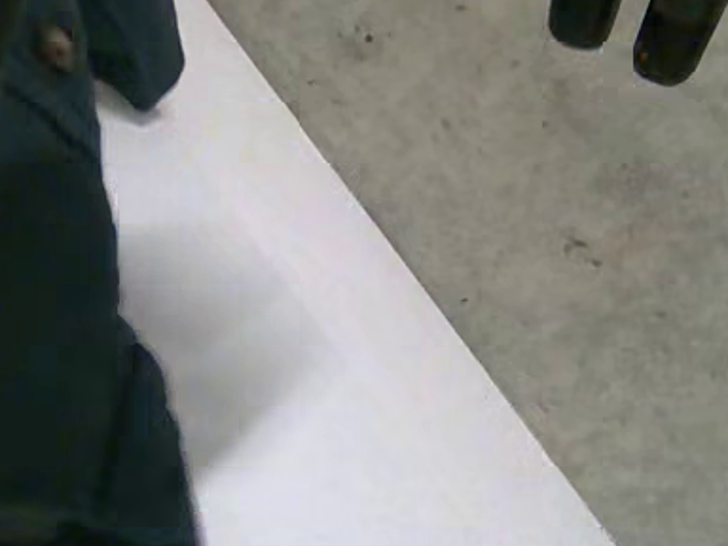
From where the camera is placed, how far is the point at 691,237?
19.18 inches

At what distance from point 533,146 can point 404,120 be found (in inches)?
3.58

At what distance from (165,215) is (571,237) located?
0.29 m

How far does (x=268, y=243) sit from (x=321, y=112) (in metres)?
0.18

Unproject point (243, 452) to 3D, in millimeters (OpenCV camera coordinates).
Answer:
(-44, 66, 276)

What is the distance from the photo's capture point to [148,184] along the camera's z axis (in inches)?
13.34

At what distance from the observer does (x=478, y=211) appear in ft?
1.72

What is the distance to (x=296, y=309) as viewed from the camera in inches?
14.71

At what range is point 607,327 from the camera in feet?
1.70

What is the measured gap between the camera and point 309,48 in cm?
53.1

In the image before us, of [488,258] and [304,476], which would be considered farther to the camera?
[488,258]

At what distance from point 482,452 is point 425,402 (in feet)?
0.18

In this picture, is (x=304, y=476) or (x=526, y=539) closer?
(x=304, y=476)

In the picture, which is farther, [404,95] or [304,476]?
[404,95]

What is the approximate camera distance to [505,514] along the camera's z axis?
42.4cm

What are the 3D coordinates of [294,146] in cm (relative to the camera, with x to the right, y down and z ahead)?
(-4.8, -8.7, 51.2)

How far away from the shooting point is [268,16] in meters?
0.54

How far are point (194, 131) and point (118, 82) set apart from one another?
0.06m

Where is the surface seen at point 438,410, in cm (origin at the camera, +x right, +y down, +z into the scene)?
(4.3, 7.9, 43.7)

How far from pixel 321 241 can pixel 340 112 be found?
0.429ft

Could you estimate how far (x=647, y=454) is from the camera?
0.53m
